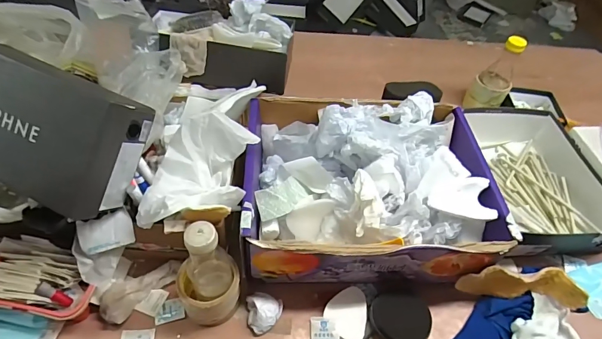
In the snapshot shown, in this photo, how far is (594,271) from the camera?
0.69 meters

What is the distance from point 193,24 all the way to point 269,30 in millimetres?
151

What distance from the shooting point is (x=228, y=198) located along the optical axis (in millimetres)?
564

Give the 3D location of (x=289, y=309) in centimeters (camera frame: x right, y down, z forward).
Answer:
(-1.8, 22.6, 62.2)

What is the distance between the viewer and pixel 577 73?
3.382ft

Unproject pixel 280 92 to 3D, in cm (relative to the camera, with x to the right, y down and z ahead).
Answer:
(-4.1, -15.4, 77.0)

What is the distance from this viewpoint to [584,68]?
1.02 meters

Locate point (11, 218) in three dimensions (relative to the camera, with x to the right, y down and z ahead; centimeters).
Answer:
(-39.5, 6.7, 52.7)

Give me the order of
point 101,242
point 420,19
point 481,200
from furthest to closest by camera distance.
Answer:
1. point 420,19
2. point 481,200
3. point 101,242

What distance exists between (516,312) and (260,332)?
40.6 centimetres

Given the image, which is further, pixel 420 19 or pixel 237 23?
pixel 420 19

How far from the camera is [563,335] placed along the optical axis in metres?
0.61

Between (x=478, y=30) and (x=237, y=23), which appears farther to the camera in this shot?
(x=478, y=30)

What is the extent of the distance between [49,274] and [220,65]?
0.46 metres

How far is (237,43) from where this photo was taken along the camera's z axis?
75.1 cm

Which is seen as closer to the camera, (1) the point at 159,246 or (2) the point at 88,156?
(2) the point at 88,156

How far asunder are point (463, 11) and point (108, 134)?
2686mm

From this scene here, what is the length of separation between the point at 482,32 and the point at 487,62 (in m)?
1.81

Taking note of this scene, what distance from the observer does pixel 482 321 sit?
611mm

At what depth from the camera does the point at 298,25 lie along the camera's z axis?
89.66 inches

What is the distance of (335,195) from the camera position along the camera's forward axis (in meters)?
0.64

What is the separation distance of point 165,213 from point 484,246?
0.45 m

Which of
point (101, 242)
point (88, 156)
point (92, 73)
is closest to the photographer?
point (88, 156)
